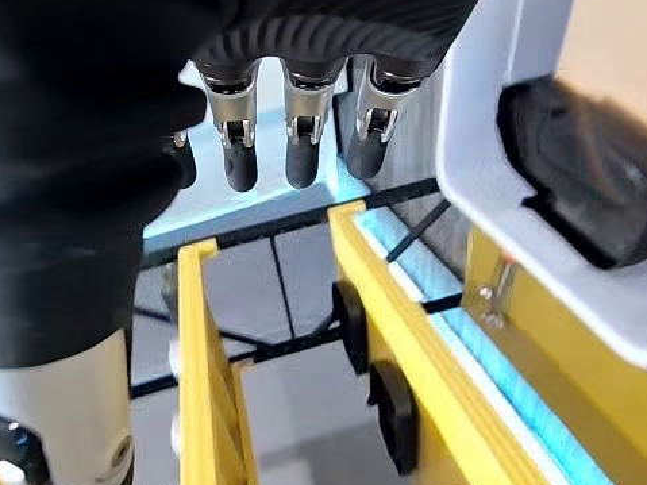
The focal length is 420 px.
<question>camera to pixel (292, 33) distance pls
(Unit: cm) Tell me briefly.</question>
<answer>Looking through the camera, pixel (292, 33) is about 7.6 cm away.</answer>
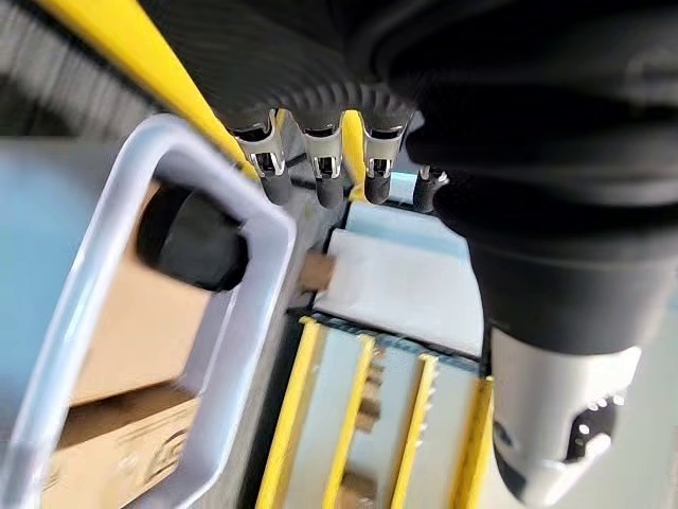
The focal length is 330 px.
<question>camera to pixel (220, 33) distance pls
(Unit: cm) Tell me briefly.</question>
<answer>Looking through the camera, pixel (220, 33) is about 6.5 cm away.</answer>
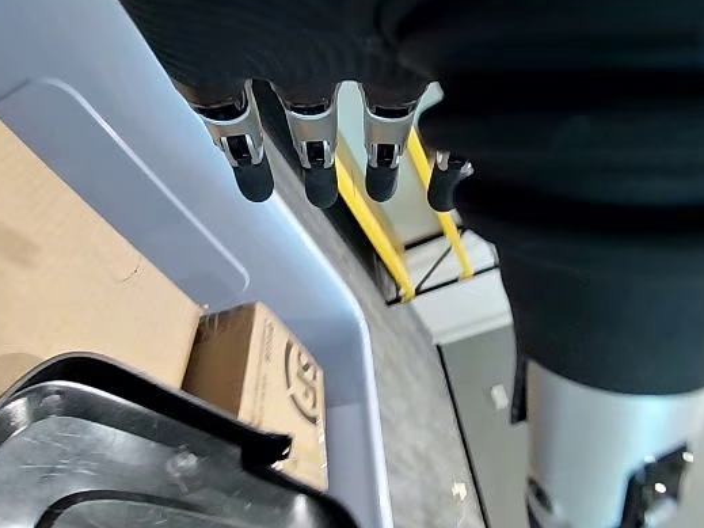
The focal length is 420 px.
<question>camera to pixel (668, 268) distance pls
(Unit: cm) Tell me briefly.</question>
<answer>Looking through the camera, pixel (668, 268) is about 5.1 cm away.</answer>
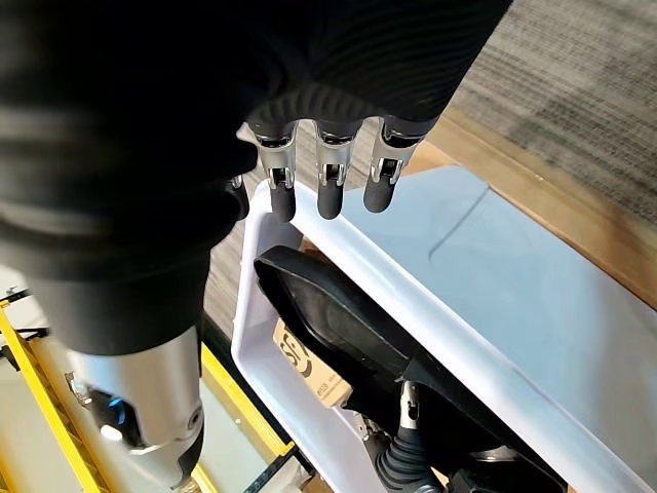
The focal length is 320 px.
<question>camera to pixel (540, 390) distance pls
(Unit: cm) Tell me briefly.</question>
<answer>Looking through the camera, pixel (540, 390) is about 20.4 cm away.</answer>
